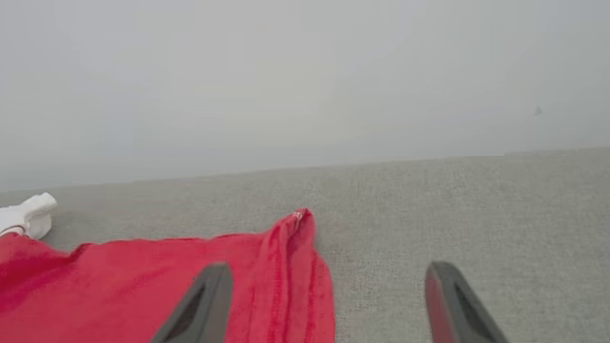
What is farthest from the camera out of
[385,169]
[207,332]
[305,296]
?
[385,169]

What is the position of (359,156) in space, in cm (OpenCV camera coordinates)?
(6.9, -1.9, 61.3)

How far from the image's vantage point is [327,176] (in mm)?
426

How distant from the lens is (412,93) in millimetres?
559

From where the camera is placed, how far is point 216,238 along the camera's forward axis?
34.7 centimetres

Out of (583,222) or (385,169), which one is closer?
(583,222)

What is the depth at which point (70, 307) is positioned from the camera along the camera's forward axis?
1.057 feet

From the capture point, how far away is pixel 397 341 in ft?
0.839

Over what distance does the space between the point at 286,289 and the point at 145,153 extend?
0.429m

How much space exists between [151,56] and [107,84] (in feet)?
0.240

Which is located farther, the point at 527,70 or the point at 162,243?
the point at 527,70

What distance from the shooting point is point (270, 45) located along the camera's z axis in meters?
0.550

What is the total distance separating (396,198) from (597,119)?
32.3 cm

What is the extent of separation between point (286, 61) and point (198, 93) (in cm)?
11.5

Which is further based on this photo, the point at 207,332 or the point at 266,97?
the point at 266,97

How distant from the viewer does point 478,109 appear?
0.559m

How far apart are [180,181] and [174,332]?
15.45 inches

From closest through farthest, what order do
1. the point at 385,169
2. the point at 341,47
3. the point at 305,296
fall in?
the point at 305,296 → the point at 385,169 → the point at 341,47

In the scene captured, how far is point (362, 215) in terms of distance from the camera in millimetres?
360

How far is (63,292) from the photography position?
1.110 ft

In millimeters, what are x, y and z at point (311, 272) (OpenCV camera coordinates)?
(4, 65, 302)

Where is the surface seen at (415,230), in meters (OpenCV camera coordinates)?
(0.078, 0.041, 0.334)

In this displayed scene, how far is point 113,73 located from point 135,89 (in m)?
0.029
